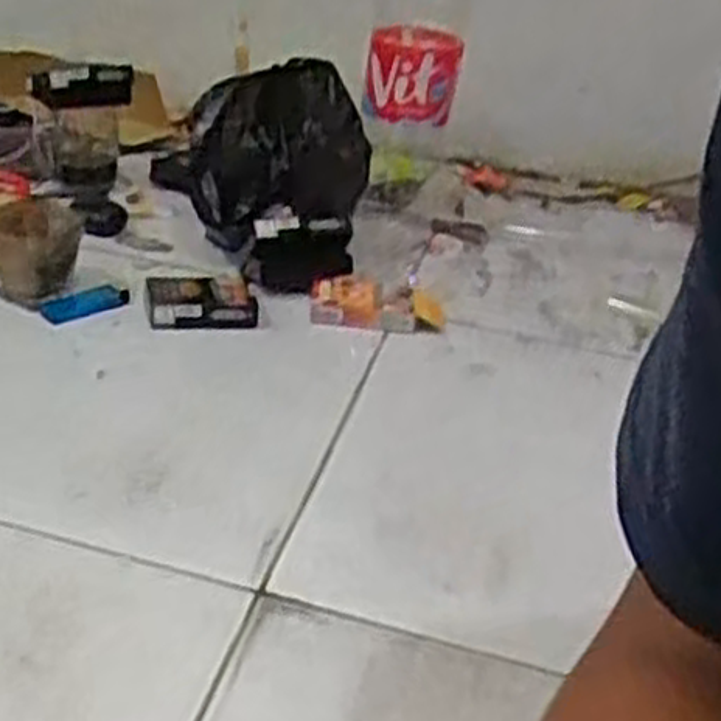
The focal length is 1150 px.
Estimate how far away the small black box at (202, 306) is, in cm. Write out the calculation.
Edge pixels: (144, 302), (258, 302)
True span ≈ 9.4 cm
Span in the image = 258 - 144 = 114 px
Distance = focal length · true span / span in the image = 1150 · 9.4 / 114 = 94.8 cm
